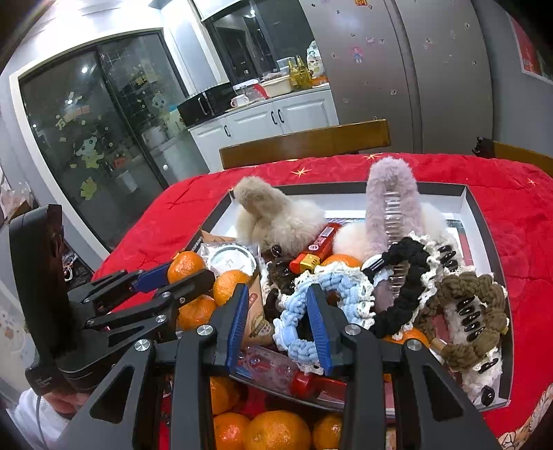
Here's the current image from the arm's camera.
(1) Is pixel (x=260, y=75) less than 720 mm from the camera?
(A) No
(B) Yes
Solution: A
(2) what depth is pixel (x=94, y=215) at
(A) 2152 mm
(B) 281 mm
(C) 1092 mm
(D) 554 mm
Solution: C
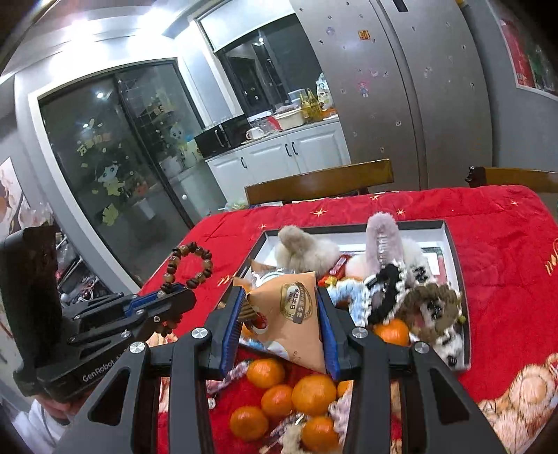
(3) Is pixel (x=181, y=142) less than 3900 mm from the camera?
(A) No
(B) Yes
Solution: B
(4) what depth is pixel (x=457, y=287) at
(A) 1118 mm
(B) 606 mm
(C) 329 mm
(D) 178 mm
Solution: D
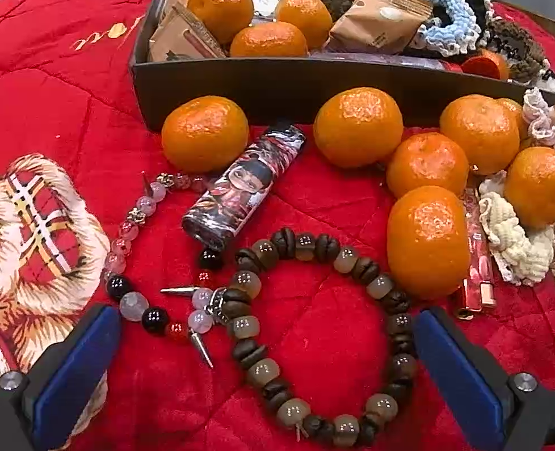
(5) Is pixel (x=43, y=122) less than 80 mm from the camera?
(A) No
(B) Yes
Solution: A
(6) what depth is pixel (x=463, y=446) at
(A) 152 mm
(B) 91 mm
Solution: B
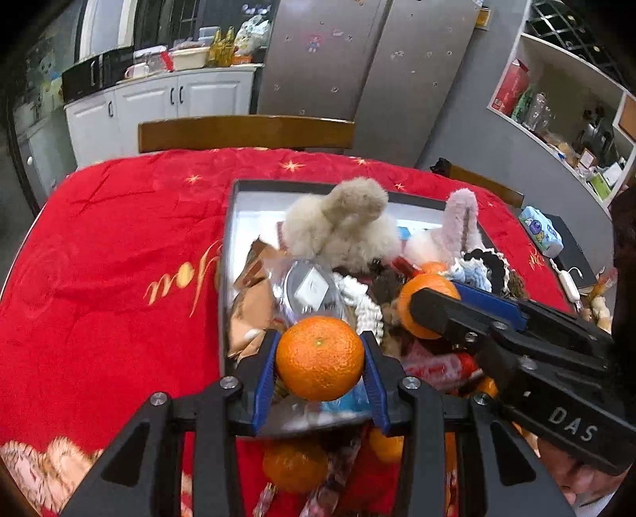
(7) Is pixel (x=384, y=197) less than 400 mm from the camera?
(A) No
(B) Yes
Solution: B
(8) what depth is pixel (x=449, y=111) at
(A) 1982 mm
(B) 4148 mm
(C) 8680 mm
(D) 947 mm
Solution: D
